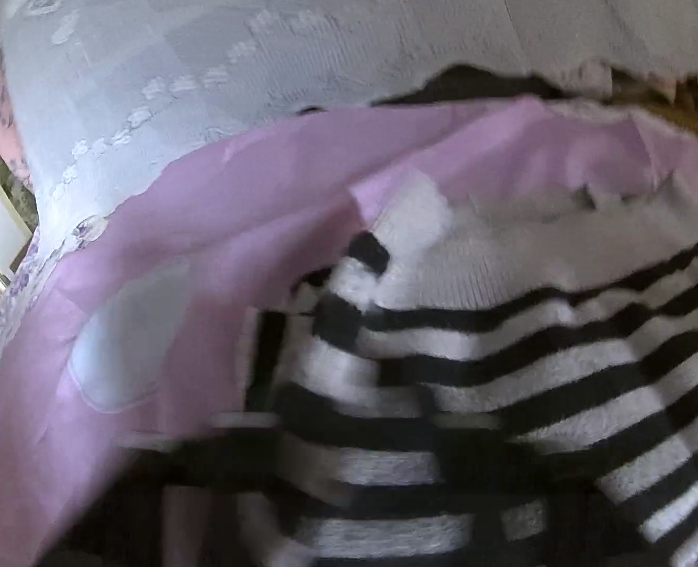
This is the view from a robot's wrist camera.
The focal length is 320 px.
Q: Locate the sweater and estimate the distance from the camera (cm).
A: (541, 356), 11.6 centimeters
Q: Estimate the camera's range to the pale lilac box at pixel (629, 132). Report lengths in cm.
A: There isn't a pale lilac box in this view.
